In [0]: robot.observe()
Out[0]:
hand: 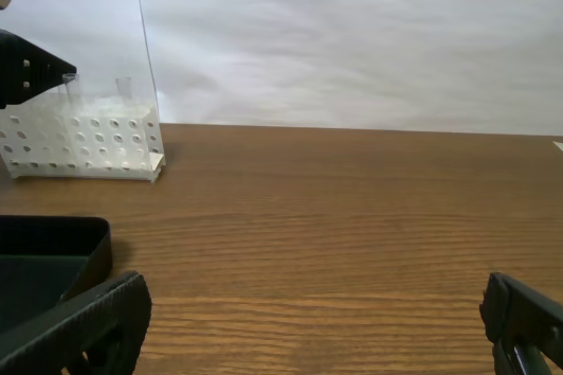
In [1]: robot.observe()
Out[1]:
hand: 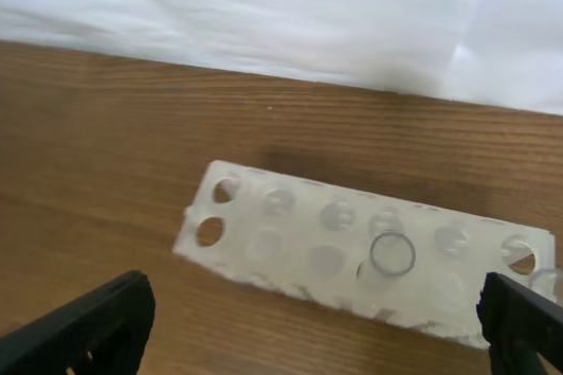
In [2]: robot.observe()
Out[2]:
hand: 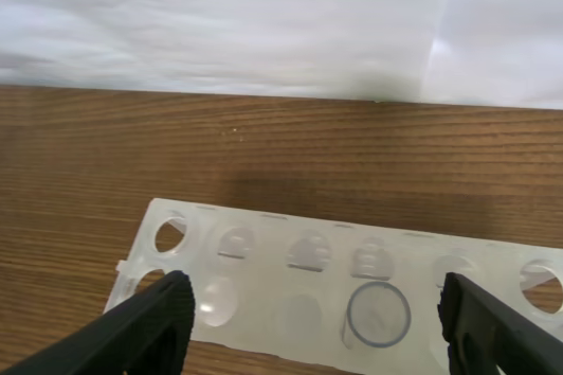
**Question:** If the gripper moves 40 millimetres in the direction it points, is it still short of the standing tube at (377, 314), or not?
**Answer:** No

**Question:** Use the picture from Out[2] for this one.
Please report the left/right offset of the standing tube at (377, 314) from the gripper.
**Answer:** 23 millimetres right

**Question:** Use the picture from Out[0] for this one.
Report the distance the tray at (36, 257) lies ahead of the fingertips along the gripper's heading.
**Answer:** 180 millimetres

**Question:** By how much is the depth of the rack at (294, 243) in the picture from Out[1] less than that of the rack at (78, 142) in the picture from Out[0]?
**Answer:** 253 millimetres

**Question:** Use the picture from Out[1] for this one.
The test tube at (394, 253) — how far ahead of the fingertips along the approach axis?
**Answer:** 57 millimetres

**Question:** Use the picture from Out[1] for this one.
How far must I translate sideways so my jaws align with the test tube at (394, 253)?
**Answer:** 36 millimetres right

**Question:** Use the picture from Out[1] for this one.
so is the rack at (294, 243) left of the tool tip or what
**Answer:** Yes

